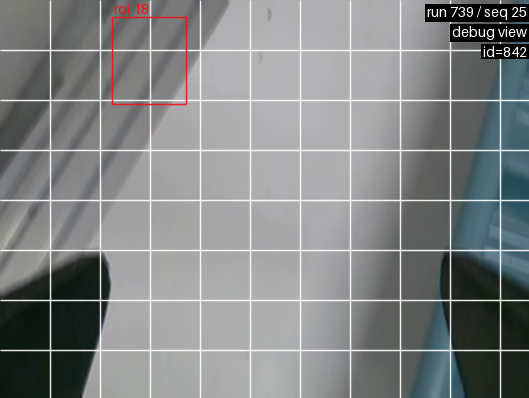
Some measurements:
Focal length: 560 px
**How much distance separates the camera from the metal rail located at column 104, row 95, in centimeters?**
47.0 cm or so.

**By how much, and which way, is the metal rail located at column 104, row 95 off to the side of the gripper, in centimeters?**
Estimate: 15.1 cm left.

